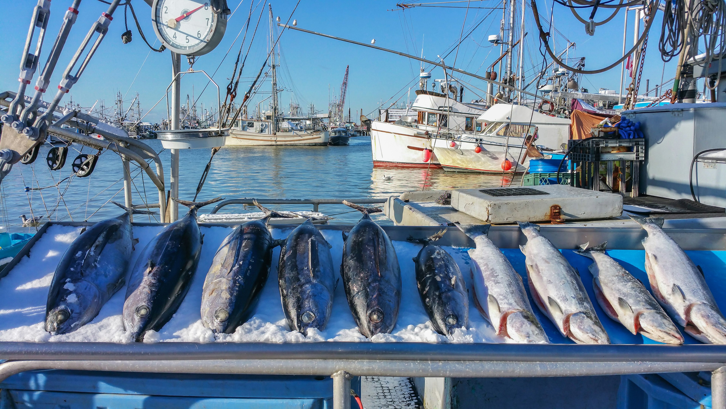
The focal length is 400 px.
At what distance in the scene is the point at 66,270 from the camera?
2314mm

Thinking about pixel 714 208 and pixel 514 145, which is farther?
pixel 514 145

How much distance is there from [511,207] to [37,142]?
3.54 meters

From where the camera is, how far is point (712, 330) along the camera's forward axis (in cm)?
211

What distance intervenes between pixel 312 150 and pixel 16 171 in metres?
33.4

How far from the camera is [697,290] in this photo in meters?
2.39

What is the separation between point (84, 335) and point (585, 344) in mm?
2326

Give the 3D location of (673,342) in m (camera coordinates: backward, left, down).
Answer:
(-2.10, -1.62, 0.72)

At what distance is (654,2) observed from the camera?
423cm

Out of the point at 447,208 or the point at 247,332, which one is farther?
the point at 447,208

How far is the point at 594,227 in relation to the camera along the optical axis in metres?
3.00

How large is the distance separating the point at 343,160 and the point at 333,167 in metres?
7.06

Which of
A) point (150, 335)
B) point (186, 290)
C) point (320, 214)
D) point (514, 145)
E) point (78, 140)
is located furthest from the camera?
point (514, 145)

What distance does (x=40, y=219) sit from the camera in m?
8.01

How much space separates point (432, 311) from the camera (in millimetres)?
2246

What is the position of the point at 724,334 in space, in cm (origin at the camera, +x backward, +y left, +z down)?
(-206, -185, 66)

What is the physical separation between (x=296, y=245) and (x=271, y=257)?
0.24 meters

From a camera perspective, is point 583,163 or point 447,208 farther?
point 583,163

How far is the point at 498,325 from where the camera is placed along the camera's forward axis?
7.20 feet

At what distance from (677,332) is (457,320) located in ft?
3.72

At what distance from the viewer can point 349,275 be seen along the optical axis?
240cm

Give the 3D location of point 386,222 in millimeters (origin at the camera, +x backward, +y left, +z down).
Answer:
(-10711, -630, 490)

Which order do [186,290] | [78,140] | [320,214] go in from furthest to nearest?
[320,214], [78,140], [186,290]
